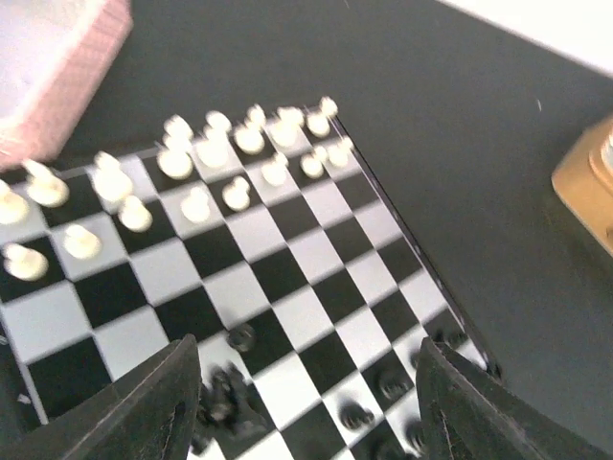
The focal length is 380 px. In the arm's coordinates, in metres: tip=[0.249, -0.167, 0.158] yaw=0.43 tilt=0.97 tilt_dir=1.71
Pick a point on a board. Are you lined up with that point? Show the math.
Board: pixel (316, 265)
Where the gripper would land if it went straight down: (221, 391)
Error right in the picture ~ 0.058 m
Error up in the picture ~ 0.083 m
Picture right, in the arm's axes = (cos(yaw), sin(yaw)) = (cos(0.43), sin(0.43)) = (0.909, 0.417)
Picture up, in the arm's axes = (-sin(yaw), cos(yaw)) = (-0.417, 0.909)
Move = error right * picture right + error up * picture up = 0.058 * (0.909, 0.417) + 0.083 * (-0.417, 0.909) = (0.018, 0.100) m
Target = tip + move = (0.249, -0.167) + (0.018, 0.100) = (0.267, -0.067) m
Distance to move = sqrt(0.018**2 + 0.100**2) = 0.102 m
Lined up (within 0.02 m)? 0.102 >= 0.02, so no
